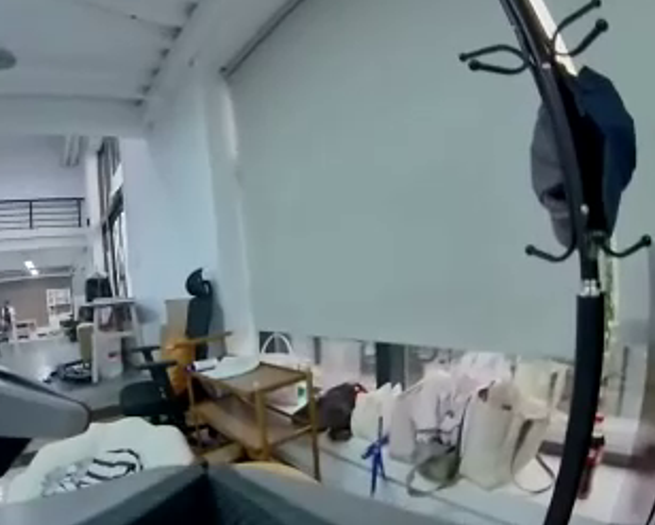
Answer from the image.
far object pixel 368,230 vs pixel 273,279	pixel 273,279
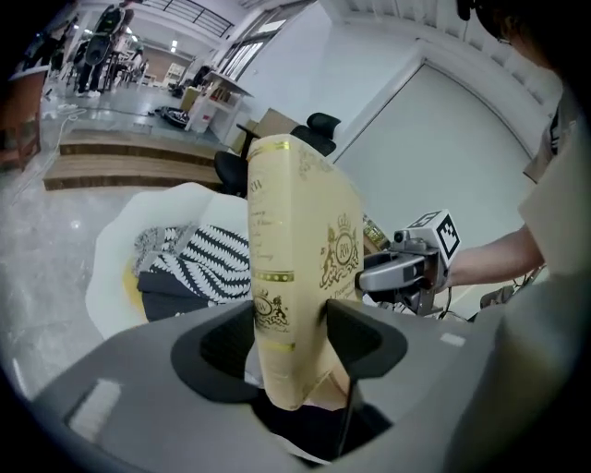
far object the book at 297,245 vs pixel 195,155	pixel 195,155
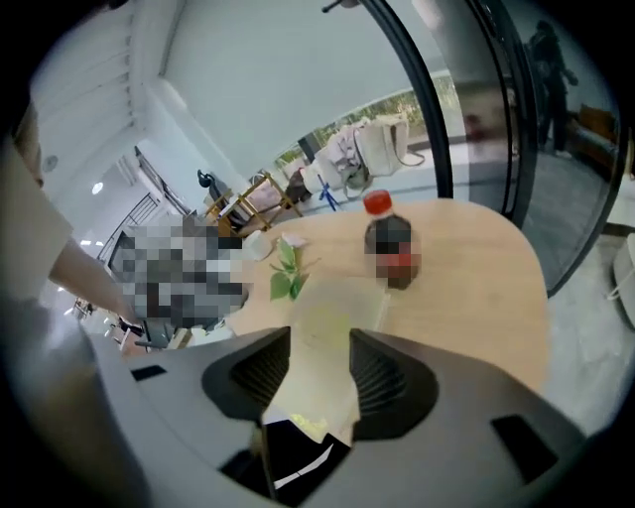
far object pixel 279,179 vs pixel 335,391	pixel 279,179
